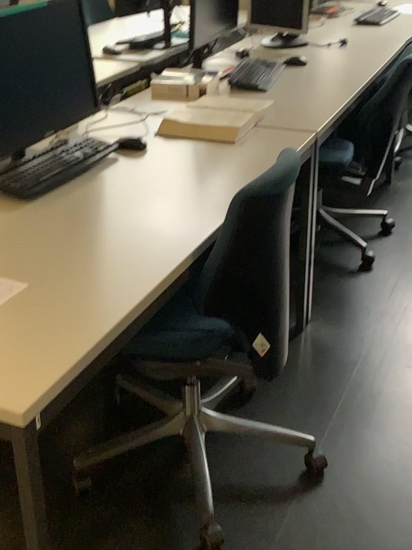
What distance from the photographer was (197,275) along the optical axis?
5.96ft

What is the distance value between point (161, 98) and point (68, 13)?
3.09 ft

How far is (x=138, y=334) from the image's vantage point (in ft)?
6.69

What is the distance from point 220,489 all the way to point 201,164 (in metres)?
0.93

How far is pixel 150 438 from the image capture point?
2.16 meters

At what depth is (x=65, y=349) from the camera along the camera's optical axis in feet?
4.69

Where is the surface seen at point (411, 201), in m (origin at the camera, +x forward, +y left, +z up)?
(4.06, -1.06, 0.38)

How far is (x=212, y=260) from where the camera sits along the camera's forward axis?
5.85ft

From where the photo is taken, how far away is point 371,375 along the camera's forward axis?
8.64 feet

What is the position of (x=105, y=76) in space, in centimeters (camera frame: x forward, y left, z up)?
(359, 47, 92)

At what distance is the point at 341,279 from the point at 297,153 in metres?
1.00

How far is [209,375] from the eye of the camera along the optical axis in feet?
6.62

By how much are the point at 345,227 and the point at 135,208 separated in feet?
5.78

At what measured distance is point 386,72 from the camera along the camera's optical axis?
11.2 feet

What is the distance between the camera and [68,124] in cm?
230

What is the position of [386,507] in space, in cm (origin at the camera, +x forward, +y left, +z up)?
(209, -46, -60)
